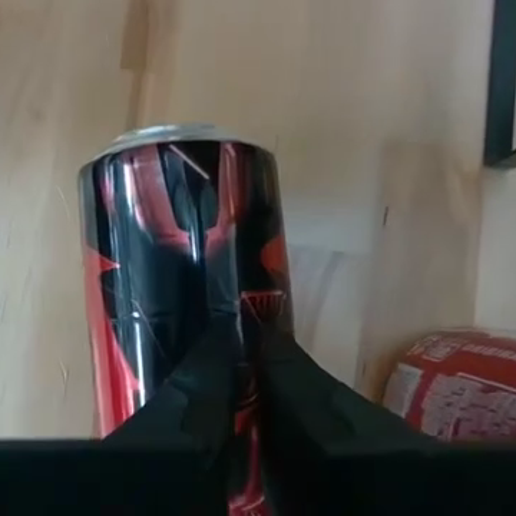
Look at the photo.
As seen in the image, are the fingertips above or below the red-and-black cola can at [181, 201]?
In the image, the fingertips are below the red-and-black cola can at [181, 201].
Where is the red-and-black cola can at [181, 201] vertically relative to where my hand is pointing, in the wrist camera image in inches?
Move 1.2 inches up.
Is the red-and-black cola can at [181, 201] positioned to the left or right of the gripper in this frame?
I'd say left.
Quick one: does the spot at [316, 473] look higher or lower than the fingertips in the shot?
The spot at [316, 473] is lower in the shot.
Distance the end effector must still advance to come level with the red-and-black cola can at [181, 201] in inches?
The red-and-black cola can at [181, 201] is 0.6 inches ahead.
